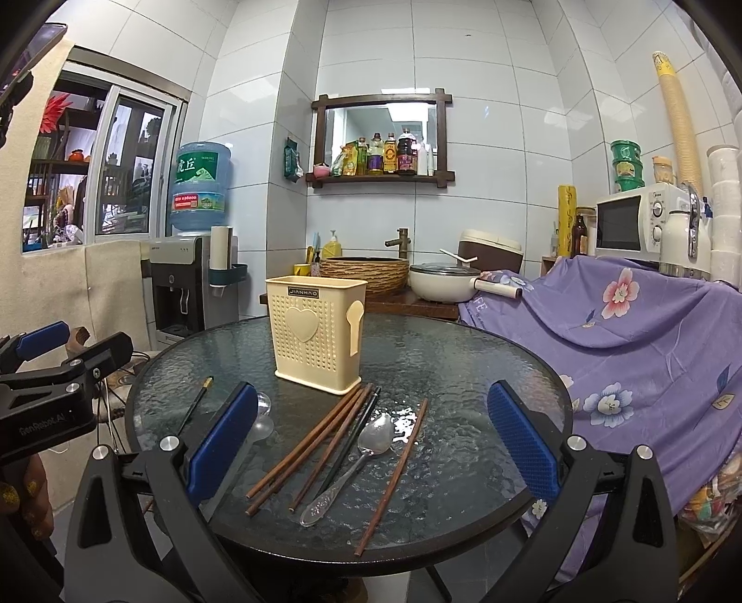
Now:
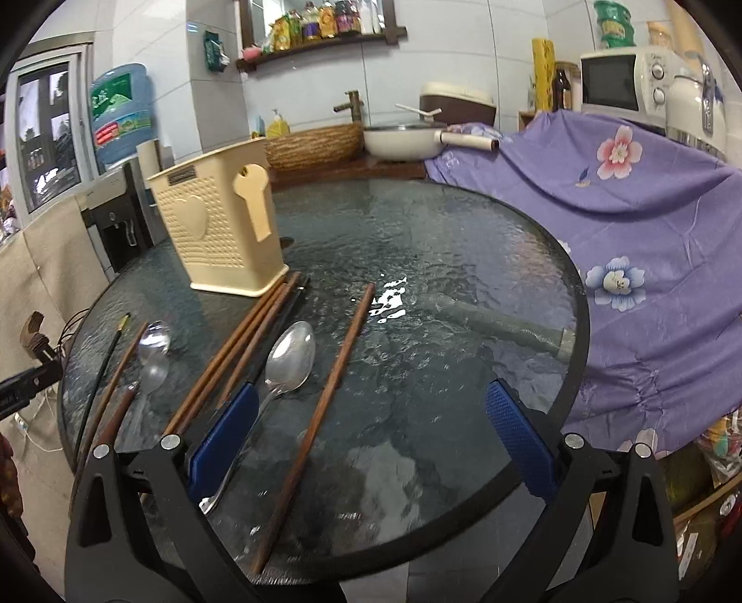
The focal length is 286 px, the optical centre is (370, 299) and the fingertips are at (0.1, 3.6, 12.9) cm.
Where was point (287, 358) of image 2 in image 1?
[378, 434]
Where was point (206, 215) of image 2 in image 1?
[316, 327]
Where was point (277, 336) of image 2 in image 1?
[361, 423]
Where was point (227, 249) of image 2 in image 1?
[326, 356]
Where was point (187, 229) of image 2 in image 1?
[292, 331]
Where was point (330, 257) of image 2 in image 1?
[392, 377]
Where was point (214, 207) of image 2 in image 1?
[327, 323]
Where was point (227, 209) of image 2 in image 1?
[338, 328]
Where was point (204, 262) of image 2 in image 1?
[299, 360]
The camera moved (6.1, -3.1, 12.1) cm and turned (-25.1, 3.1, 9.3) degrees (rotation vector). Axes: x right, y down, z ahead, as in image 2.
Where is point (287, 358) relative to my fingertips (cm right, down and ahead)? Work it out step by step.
Match in image 1: (378, 434)
Lens distortion: too large to triangulate
Depth by eye: about 18.5 cm
Right of the camera: about -5.6 cm
Down from the camera: about 4.0 cm
From the fingertips = (right, down, depth) - fingertips = (-5.6, 4.0, 18.5) - (0.1, 3.6, 12.9) = (-5.7, 0.4, 5.6) cm
Is that point where the fingertips would close? no
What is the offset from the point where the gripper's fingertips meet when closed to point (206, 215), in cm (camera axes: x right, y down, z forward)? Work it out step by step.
Match in image 1: (316, 327)
Lens distortion: too large to triangulate
Depth by eye: about 23.8 cm
Right of the camera: about -16.1 cm
Down from the camera: about -8.2 cm
From the fingertips = (right, down, depth) - fingertips = (-16.1, -8.2, 23.8) - (0.1, 3.6, 12.9) = (-16.2, -11.8, 10.9) cm
Is that point where the fingertips would close? no
